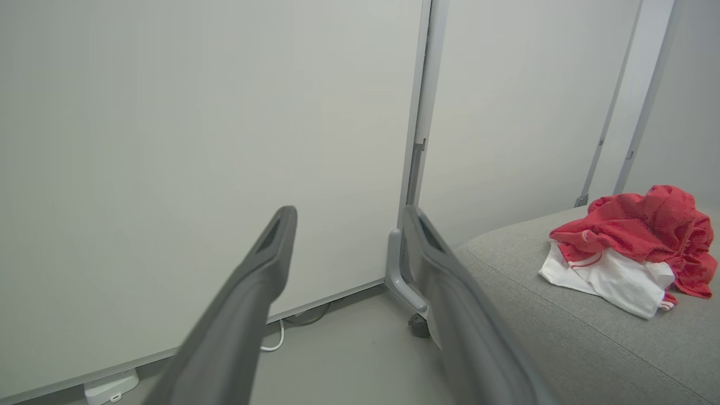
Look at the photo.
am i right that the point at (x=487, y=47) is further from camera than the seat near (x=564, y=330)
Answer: yes
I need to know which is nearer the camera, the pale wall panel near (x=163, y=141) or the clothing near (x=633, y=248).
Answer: the clothing
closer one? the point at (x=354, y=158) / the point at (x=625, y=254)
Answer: the point at (x=625, y=254)
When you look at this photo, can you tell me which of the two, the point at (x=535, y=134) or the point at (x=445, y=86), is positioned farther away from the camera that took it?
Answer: the point at (x=535, y=134)
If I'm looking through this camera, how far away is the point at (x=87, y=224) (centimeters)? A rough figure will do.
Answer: ~46 cm
